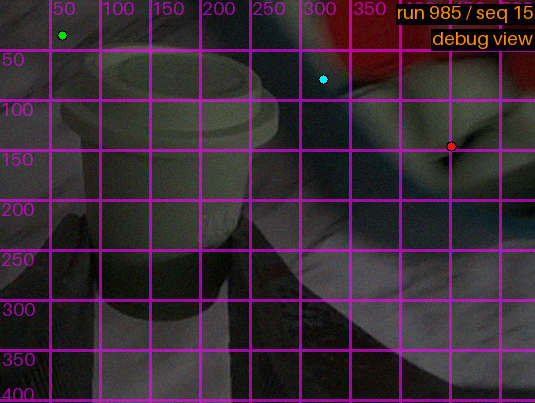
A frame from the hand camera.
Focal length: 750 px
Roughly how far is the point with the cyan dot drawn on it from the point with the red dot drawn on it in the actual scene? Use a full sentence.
Measured in 3D, the distance from the point with the cyan dot drawn on it to the point with the red dot drawn on it is 7.0 cm.
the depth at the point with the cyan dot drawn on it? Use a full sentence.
From the lens, the point with the cyan dot drawn on it is about 22.1 cm away.
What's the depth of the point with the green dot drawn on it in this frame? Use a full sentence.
From the viewpoint of this photo, the point with the green dot drawn on it is 27.9 cm away.
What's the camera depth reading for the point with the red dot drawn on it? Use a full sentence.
In this image, the depth of the point with the red dot drawn on it is roughly 27.0 cm.
